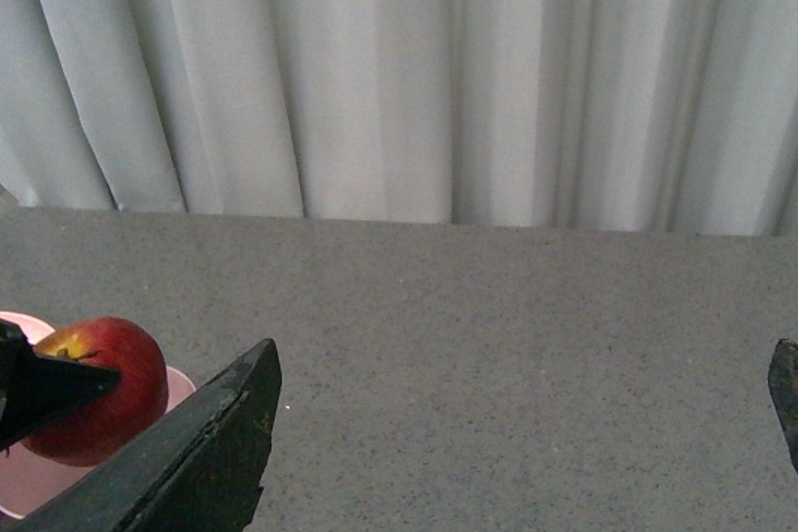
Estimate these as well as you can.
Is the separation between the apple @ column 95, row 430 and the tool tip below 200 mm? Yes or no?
no
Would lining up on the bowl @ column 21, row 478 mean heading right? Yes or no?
no
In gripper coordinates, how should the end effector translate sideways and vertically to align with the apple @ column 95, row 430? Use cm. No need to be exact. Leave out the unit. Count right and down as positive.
[-20, 17]
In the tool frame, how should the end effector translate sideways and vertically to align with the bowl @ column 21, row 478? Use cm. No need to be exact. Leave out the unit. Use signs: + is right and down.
[-29, 26]
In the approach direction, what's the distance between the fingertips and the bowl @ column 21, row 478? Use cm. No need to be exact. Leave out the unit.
17
